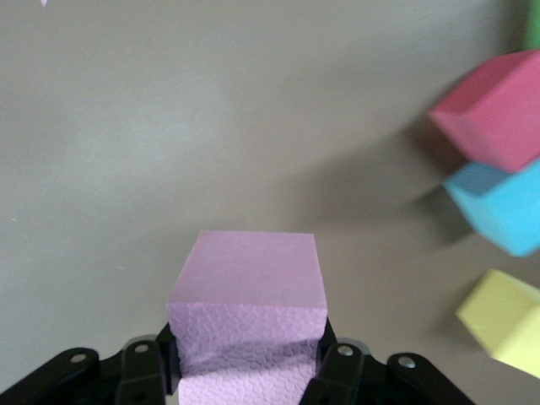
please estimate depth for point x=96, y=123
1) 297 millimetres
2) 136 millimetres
1)
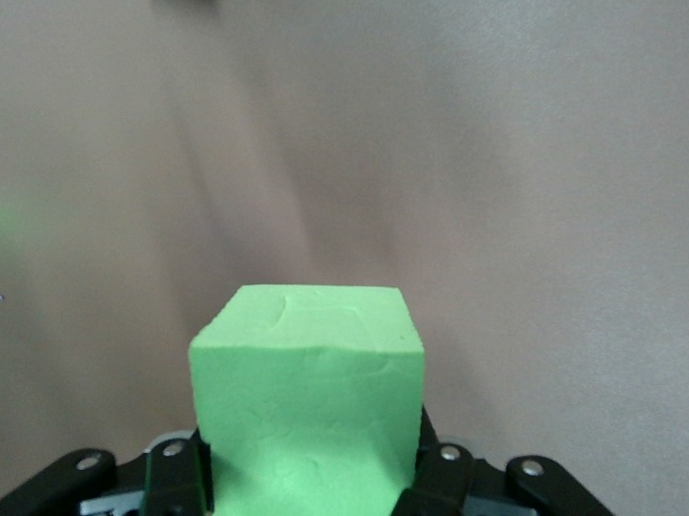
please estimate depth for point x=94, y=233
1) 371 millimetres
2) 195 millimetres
1)
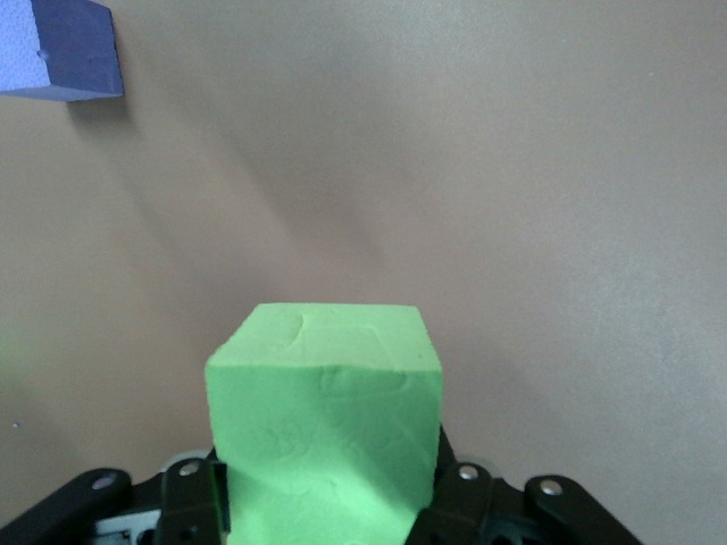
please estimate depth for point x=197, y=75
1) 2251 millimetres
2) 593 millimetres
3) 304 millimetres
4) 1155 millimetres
3)
